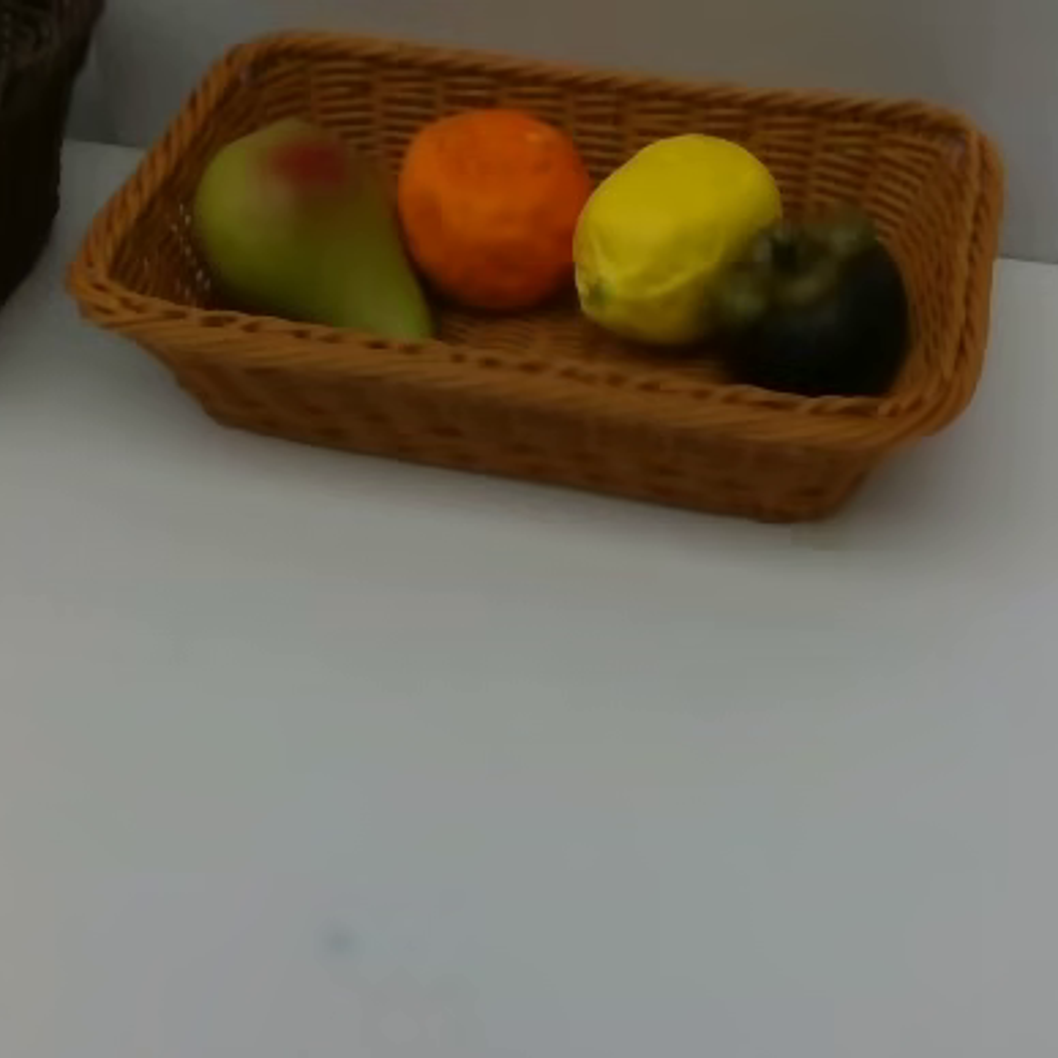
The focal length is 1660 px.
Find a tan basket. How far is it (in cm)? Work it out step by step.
Location: (514, 410)
Edge pixels: (94, 223), (988, 329)
Size in the image = sqrt((988 - 94)^2 + (329 - 223)^2) = 900 px
Real size: about 29.6 cm
Depth = focal length * real size / size in the image = 1660 * 29.6 / 900 = 54.6 cm
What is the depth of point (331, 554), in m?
0.543
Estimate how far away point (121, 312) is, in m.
0.536
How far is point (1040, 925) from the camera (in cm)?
45.0
